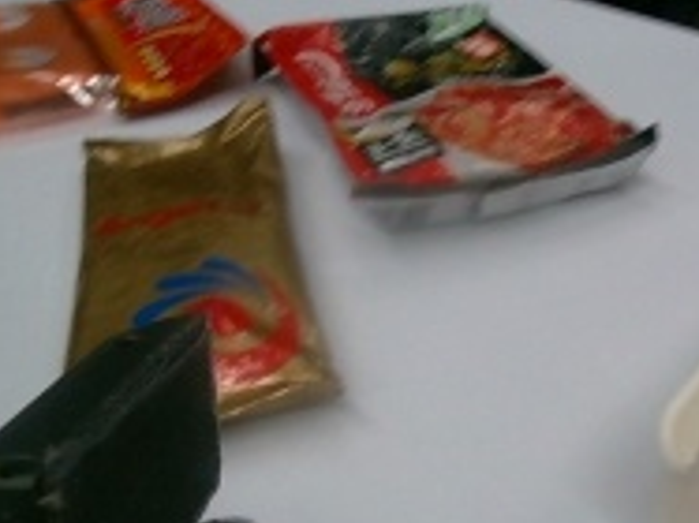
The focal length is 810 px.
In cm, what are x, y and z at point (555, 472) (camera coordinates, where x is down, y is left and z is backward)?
(6.8, -6.7, -25.3)

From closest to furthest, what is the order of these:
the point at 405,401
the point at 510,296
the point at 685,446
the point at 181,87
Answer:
the point at 685,446, the point at 405,401, the point at 510,296, the point at 181,87

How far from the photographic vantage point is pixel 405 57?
48.2 centimetres

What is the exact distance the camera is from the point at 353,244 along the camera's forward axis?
36.0cm

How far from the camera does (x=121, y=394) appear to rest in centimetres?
7.7

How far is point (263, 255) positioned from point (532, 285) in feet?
0.362

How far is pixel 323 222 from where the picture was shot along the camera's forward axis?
1.230 ft

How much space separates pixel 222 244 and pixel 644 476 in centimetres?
17.3

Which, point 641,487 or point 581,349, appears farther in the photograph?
point 581,349

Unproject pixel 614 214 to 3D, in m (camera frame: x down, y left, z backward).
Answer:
(-0.022, -0.125, -0.372)

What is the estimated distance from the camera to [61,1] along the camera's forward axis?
1.850 ft

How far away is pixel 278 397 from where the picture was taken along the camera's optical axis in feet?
0.875

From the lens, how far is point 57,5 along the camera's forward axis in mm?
554

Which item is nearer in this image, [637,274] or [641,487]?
[641,487]

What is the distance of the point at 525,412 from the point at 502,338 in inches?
1.54

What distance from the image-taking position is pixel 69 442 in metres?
0.068

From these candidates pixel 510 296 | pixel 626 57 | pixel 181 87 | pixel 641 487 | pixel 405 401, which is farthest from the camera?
pixel 626 57

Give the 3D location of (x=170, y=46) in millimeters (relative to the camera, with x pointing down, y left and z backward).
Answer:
(-127, 104, -511)

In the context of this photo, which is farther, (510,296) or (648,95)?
(648,95)

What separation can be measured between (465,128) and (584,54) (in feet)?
0.664

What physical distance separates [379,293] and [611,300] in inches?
3.73

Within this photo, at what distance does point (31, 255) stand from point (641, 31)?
410mm

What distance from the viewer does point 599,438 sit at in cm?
26.3
